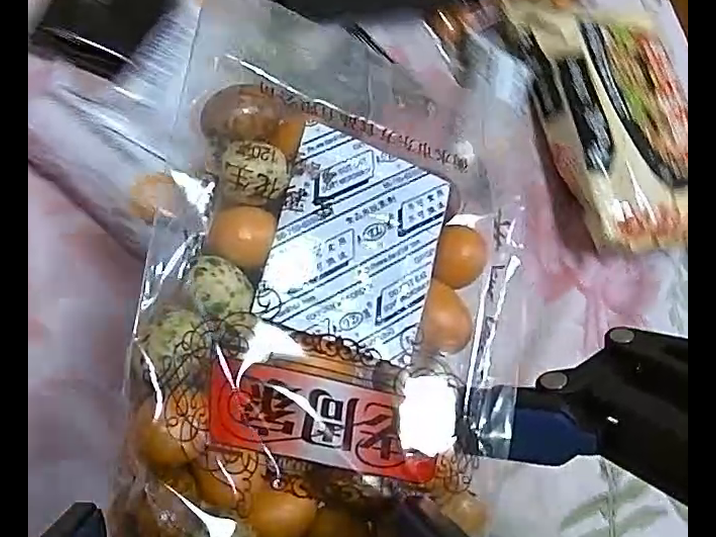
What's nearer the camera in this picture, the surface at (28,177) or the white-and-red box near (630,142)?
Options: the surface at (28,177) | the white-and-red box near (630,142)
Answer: the surface at (28,177)
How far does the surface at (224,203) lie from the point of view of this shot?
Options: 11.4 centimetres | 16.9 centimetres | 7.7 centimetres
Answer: 16.9 centimetres
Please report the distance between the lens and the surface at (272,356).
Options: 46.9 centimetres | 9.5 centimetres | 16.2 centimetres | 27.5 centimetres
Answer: 16.2 centimetres
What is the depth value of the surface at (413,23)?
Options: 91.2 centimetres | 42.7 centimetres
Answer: 42.7 centimetres
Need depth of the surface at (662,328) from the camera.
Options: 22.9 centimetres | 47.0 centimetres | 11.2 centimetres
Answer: 47.0 centimetres
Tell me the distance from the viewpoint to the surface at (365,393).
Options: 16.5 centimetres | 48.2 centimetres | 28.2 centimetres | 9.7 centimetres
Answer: 16.5 centimetres
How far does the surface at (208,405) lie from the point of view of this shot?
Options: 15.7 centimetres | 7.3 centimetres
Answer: 15.7 centimetres
